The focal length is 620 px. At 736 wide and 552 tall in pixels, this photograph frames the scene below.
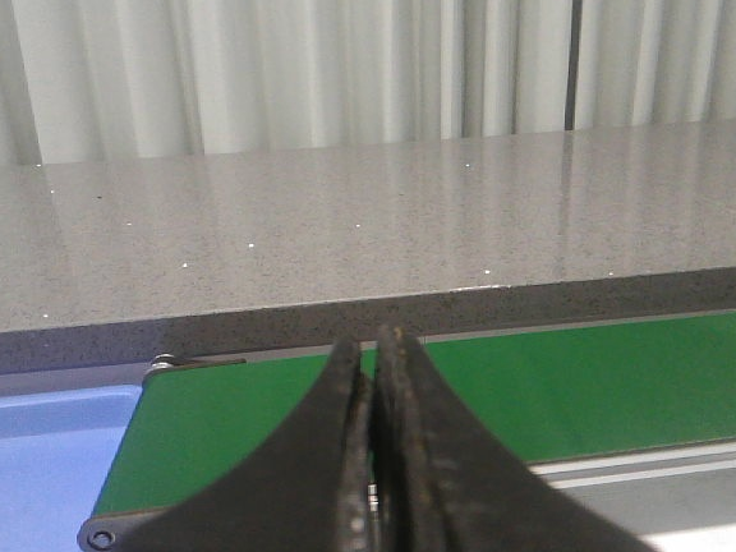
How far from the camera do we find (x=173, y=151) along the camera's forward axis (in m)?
1.131

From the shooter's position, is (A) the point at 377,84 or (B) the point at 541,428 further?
(A) the point at 377,84

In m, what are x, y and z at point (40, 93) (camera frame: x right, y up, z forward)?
(-0.555, 0.309, 1.063)

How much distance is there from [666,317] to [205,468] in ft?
1.368

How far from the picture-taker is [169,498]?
392mm

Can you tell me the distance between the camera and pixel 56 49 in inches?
41.02

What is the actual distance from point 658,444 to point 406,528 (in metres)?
0.371

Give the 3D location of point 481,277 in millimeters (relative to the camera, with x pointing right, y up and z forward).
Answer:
(105, -2, 581)

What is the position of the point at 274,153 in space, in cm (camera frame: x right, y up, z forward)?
(-17.0, 22.0, 112.3)

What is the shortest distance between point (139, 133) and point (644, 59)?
92.0 cm

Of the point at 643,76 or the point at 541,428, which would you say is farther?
the point at 643,76

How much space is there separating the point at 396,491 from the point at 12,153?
1.219 meters

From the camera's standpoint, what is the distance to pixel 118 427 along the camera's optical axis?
56.3 centimetres

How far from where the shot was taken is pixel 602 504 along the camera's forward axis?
451 millimetres

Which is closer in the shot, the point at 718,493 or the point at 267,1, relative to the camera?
the point at 718,493

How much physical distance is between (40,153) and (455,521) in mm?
1217

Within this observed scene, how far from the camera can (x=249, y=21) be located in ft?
3.488

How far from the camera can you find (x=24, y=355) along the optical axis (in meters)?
0.548

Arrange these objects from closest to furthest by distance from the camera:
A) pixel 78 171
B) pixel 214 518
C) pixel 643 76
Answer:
pixel 214 518 → pixel 78 171 → pixel 643 76

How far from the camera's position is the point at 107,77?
107.9cm

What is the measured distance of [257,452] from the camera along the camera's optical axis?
7.9cm

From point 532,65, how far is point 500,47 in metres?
0.075

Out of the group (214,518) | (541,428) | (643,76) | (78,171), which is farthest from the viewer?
(643,76)
